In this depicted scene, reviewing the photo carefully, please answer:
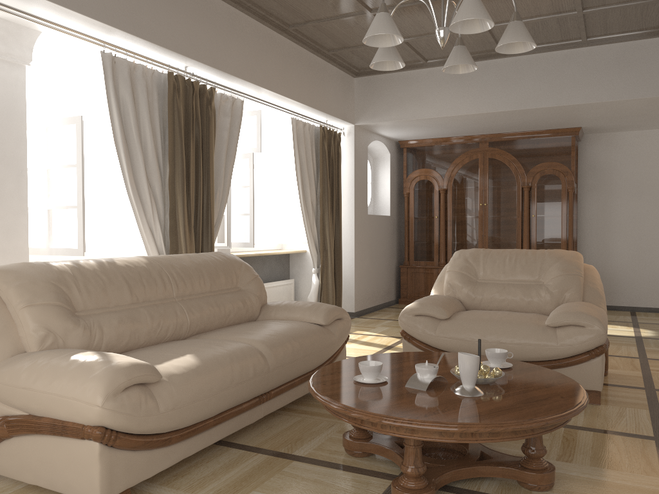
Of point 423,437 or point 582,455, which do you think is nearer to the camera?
point 423,437

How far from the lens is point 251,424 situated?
10.1 ft

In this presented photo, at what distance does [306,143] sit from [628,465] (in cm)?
445

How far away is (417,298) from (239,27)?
15.0ft

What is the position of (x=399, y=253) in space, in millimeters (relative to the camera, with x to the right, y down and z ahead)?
(1022, 98, 8281)

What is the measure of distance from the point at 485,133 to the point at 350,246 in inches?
93.2

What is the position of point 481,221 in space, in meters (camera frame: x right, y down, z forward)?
(2.01, -0.34, 7.57)

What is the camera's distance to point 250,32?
191 inches

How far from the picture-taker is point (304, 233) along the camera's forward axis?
7136 millimetres

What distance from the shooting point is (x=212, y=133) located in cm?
453

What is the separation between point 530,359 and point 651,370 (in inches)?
52.4

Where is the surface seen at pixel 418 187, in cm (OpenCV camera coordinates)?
(124, -83, 795)

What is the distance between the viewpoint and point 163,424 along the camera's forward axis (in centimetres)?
222

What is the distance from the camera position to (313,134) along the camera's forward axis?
6.24 meters

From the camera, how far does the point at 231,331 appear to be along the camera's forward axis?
3205 millimetres

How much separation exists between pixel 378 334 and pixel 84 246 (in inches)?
119

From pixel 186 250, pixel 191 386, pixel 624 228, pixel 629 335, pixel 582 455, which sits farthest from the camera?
pixel 624 228

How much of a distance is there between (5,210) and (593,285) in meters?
3.89

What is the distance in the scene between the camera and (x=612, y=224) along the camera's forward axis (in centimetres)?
738

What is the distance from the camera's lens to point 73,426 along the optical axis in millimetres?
2024

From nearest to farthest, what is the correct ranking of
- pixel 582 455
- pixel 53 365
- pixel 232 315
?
pixel 53 365 → pixel 582 455 → pixel 232 315

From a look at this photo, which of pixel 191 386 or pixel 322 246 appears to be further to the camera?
pixel 322 246

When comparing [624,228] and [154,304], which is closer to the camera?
[154,304]
